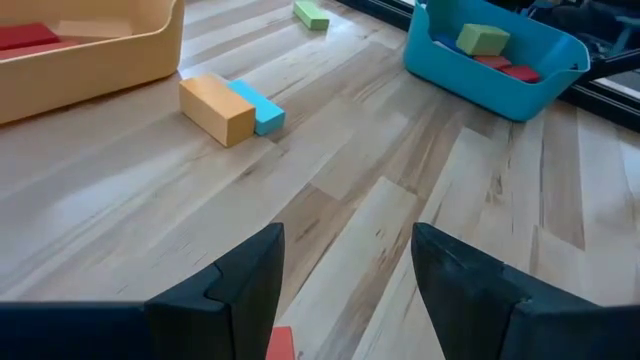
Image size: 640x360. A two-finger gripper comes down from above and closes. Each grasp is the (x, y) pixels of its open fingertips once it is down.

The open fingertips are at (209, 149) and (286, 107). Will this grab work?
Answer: Yes

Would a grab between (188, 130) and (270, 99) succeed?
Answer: Yes

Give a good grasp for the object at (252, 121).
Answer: [[184, 129], [270, 98]]

